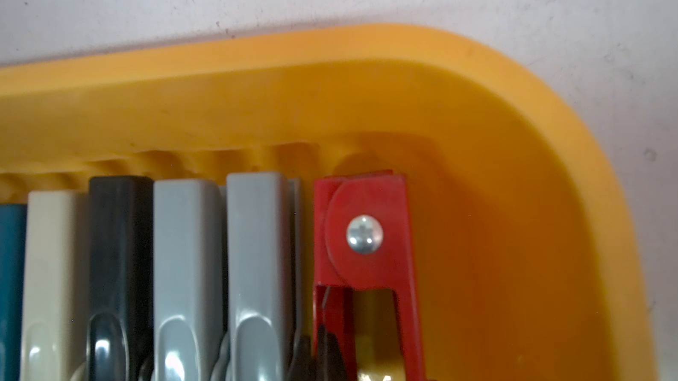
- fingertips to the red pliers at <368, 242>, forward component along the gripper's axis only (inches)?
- Something like 0.6 inches.
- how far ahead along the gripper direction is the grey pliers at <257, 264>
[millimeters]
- About 24 millimeters along the axis.
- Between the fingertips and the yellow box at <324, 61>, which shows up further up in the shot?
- The yellow box at <324, 61> is further up in the shot.
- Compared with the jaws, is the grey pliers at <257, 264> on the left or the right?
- Left for the grey pliers at <257, 264>.
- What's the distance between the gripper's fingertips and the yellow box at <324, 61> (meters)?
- It measures 0.083 meters.
